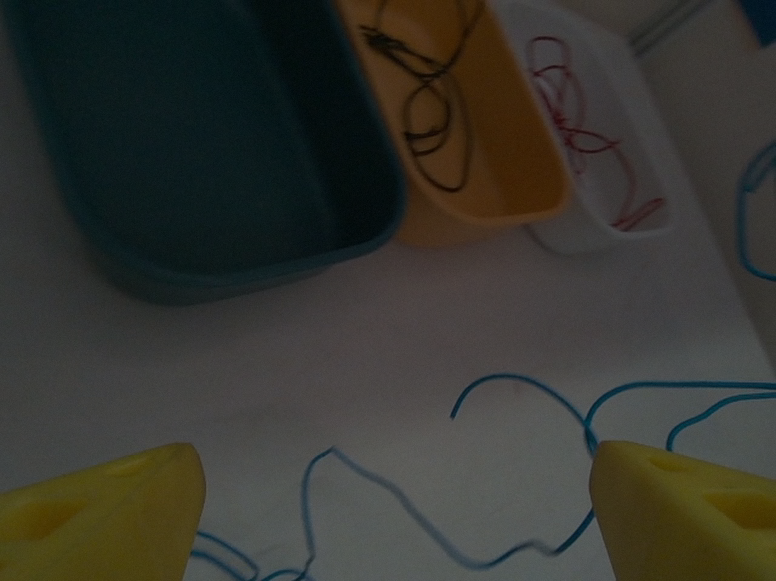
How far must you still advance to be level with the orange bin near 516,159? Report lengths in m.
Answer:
Roughly 0.332 metres ahead of the tips.
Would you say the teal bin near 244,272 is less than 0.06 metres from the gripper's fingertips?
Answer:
No.
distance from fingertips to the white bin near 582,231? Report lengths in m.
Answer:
0.340 metres in a straight line.
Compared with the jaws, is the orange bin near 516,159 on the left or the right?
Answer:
Right, judging by the image.
